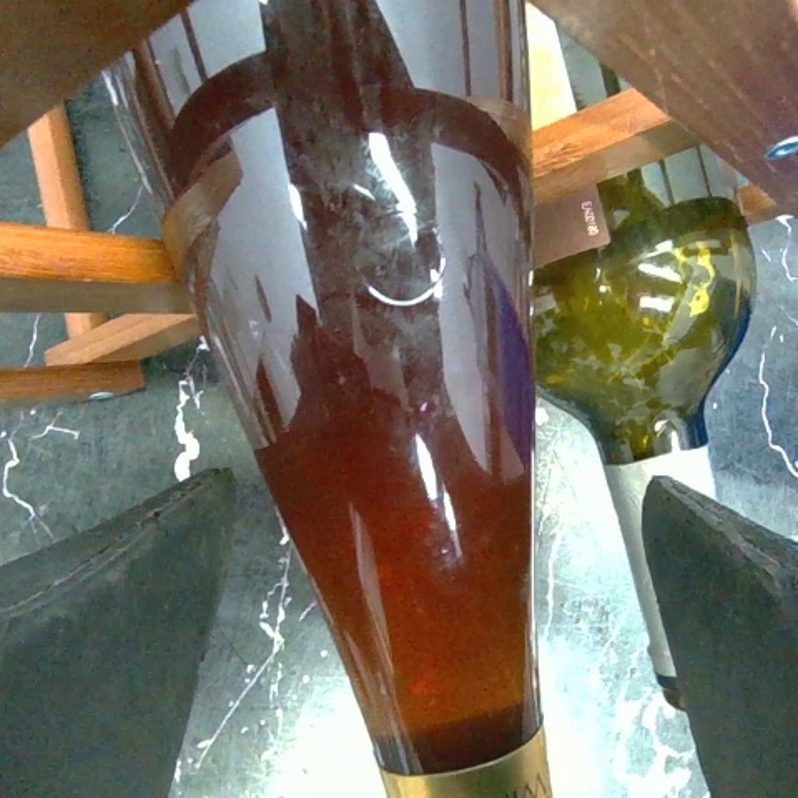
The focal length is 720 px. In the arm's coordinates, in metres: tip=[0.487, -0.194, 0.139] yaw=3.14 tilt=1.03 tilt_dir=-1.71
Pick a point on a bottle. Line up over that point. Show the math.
Bottle: pixel (330, 115)
Going straight down, the gripper lands at: (436, 491)
Error right in the image ≈ -0.026 m
Error up in the image ≈ 0.052 m
Image right, in the arm's axes = (cos(yaw), sin(yaw)) = (cos(3.14), sin(3.14)) = (-1.000, 0.002)
Image up, in the arm's axes = (-sin(yaw), cos(yaw)) = (-0.002, -1.000)
Move = error right × image right + error up × image up = -0.026 × (-1.000, 0.002) + 0.052 × (-0.002, -1.000) = (0.026, -0.052) m
Goal = tip + move = (0.487, -0.194) + (0.026, -0.052) = (0.513, -0.246) m
Distance to move = √(0.026² + (-0.052)²) = 0.058 m
Already lined up (within 0.02 m)? 0.058 ≥ 0.02, so no
